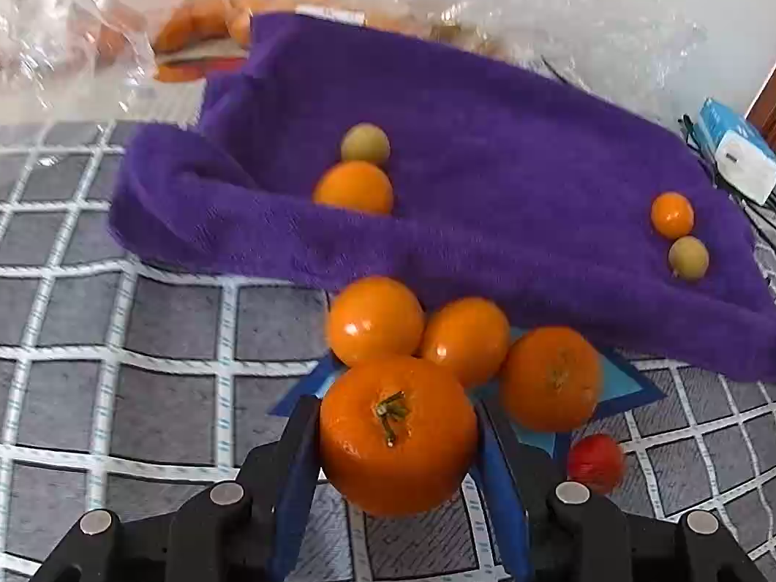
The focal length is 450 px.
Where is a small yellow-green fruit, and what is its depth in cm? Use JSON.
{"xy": [366, 143], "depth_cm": 21.1}
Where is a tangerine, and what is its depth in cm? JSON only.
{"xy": [398, 427], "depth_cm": 10.0}
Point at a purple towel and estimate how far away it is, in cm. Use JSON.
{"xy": [524, 183], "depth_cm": 25.5}
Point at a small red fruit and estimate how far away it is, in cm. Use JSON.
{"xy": [594, 460], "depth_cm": 13.9}
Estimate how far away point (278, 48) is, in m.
0.23
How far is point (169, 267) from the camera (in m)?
0.17
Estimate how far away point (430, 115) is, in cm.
27.9
